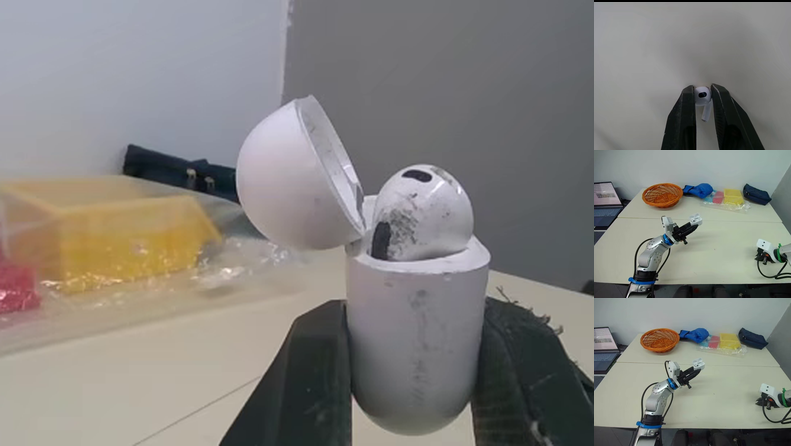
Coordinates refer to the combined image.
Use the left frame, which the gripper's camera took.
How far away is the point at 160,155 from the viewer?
76.4 centimetres

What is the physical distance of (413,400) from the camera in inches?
3.04

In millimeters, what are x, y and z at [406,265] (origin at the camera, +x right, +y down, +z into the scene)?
(15, 6, 75)

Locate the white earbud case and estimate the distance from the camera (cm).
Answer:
[415, 331], 7.4 cm

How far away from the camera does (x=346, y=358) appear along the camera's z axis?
0.254 ft

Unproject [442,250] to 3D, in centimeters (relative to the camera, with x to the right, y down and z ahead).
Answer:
(2.0, 0.4, 7.7)

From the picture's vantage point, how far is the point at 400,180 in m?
0.079

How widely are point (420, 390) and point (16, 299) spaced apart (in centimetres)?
41.9

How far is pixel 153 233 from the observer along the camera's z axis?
0.540 metres

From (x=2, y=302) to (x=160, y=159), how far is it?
0.365 meters

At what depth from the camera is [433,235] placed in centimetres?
7.6

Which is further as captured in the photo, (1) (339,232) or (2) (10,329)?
(2) (10,329)

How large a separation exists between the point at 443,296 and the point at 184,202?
0.522 metres

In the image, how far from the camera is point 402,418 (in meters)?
0.079

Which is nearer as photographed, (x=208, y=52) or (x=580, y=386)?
(x=580, y=386)

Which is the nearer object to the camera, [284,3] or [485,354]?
[485,354]

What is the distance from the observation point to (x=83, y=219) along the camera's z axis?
0.502 m
